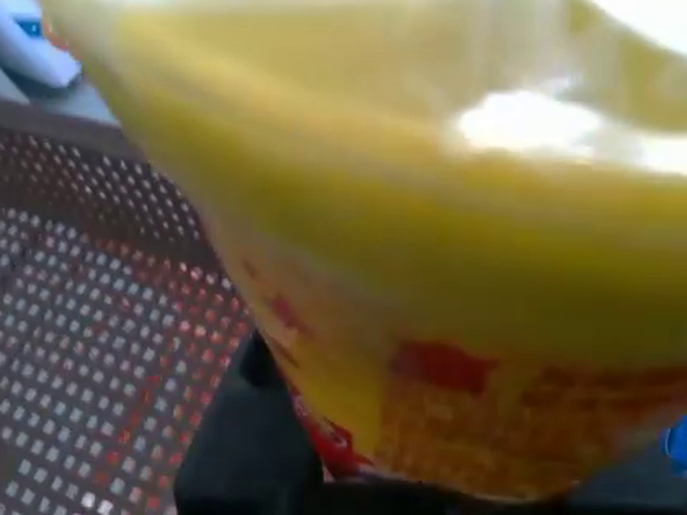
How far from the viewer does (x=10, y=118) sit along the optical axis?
0.942 feet

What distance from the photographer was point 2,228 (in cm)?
33.6

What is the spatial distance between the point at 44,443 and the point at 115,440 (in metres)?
0.04

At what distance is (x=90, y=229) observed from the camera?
0.32 metres

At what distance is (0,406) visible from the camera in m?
0.28

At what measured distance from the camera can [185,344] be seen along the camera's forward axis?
28.5cm

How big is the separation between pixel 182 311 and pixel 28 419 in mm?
94

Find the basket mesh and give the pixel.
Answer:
[13,334]

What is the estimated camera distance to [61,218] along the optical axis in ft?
1.07

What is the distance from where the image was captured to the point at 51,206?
1.064ft

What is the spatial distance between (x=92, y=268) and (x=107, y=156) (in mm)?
77

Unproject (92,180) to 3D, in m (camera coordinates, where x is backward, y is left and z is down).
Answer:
(-0.289, 0.135, -0.041)

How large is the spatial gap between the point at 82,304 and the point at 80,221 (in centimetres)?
5.2

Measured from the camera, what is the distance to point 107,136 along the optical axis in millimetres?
275

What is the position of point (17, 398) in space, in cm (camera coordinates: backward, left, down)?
(-28.5, 17.3, 7.5)
